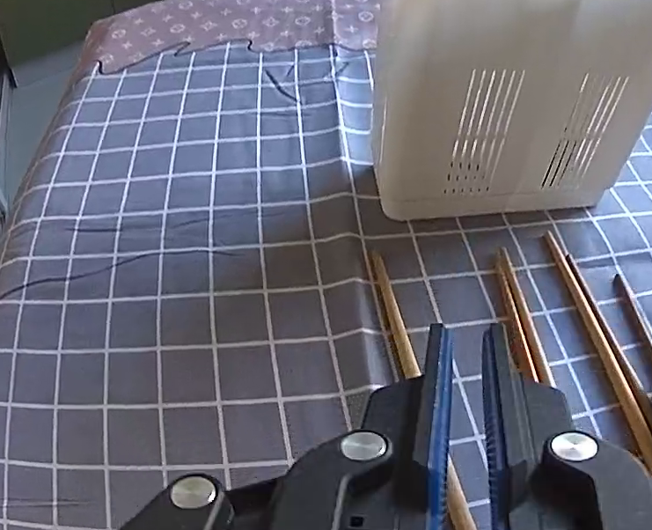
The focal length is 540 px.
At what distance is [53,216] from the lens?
28.3 centimetres

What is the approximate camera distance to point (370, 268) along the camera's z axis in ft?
0.86

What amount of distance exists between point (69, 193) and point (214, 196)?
0.304ft

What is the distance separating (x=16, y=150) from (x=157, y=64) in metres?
1.29

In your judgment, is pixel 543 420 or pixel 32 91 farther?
pixel 32 91

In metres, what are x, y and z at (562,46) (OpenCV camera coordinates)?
(0.093, -0.089, 0.191)

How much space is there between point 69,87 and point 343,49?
8.57 inches

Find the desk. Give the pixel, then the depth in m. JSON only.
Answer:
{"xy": [161, 250], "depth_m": 0.270}

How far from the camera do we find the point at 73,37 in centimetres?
153.8

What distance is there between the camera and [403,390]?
3.92 inches

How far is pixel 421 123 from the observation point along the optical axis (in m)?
0.22

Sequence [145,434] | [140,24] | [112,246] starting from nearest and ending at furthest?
[145,434], [112,246], [140,24]

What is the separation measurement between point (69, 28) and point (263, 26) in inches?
58.06

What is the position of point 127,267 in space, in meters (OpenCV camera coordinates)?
(-0.102, 0.003, 0.263)

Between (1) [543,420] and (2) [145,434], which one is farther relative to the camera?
(2) [145,434]

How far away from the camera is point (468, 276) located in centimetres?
25.8

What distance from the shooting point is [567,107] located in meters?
0.22

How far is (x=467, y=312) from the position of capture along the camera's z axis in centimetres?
24.5
